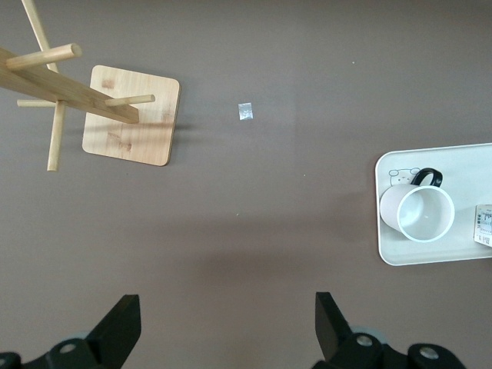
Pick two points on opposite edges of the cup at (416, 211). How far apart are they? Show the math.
True size: about 10.6 cm
Edges: (390, 226), (447, 194)
Apparent size = sqrt((447 - 390)^2 + (226 - 194)^2) = 65 px
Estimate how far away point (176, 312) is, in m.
0.588
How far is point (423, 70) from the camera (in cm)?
54.4
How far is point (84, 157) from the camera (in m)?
0.560
